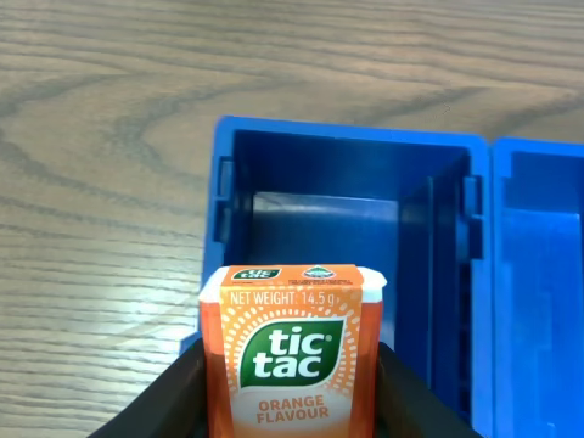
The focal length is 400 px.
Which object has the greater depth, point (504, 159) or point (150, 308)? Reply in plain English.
Point (150, 308) sits farther back.
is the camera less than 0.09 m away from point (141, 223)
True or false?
false
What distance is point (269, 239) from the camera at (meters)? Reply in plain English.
Looks like 0.213 m.
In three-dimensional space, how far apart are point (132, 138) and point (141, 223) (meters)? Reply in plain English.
Best guess: 0.051 m.
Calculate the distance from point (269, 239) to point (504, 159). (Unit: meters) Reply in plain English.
I'd say 0.118 m.
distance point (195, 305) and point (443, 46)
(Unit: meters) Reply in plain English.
roughly 0.211 m
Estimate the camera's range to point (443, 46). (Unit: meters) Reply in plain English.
Maybe 0.241 m.
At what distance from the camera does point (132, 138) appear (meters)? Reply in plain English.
The depth is 0.227 m.
